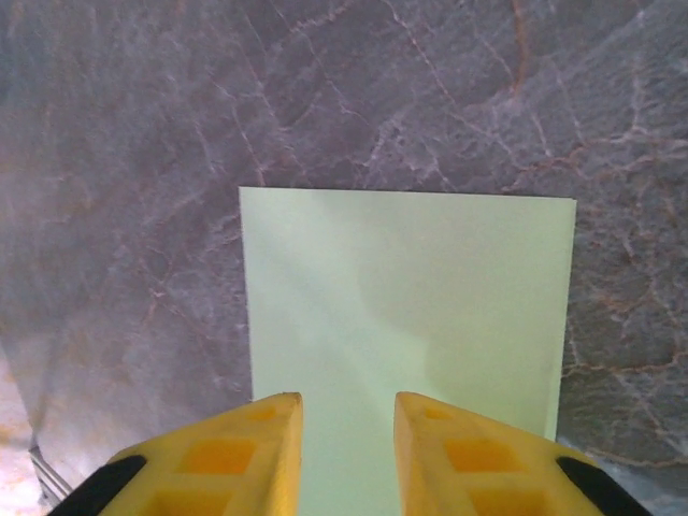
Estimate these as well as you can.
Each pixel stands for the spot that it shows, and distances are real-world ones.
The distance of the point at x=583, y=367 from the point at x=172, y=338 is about 17.4 centimetres.
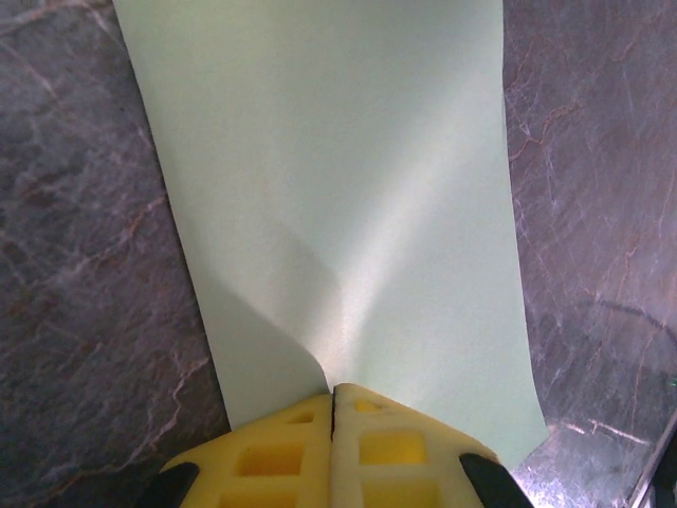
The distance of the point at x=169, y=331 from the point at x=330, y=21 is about 6.7 centimetres.
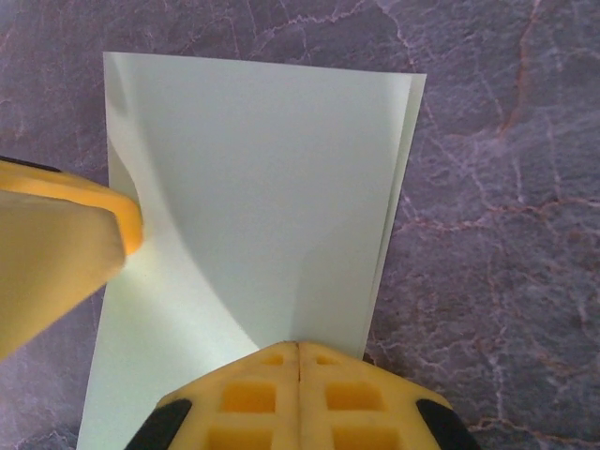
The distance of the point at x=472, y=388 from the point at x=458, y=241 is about 3.0 centimetres.
